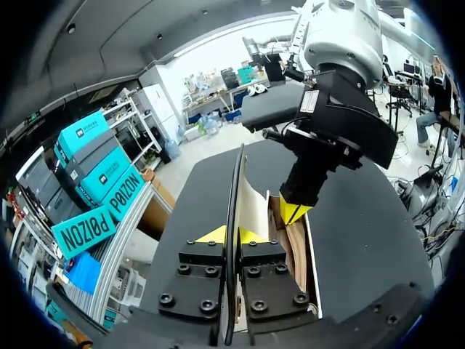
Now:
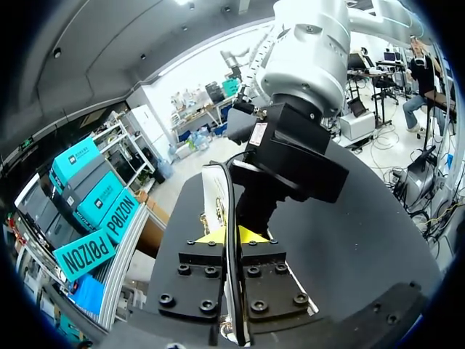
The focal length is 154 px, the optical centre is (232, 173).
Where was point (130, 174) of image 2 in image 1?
[136, 152]
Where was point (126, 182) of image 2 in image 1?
[132, 159]
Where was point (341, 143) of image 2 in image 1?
hidden
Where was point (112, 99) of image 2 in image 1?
[125, 76]
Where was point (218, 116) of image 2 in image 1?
[230, 102]
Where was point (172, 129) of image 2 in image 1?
[183, 110]
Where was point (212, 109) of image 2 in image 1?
[225, 94]
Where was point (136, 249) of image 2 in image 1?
[138, 228]
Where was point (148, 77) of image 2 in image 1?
[163, 57]
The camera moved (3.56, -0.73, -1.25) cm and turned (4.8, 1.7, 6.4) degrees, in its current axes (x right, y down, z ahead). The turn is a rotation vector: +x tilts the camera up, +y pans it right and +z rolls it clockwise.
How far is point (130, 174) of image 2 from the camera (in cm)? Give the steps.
Same point in image 1: (136, 152)
Lens distortion: too large to triangulate
Estimated depth ~ 291.7 cm
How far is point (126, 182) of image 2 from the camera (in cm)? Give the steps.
Same point in image 1: (132, 159)
Lens distortion: too large to triangulate
Estimated depth ~ 275.8 cm
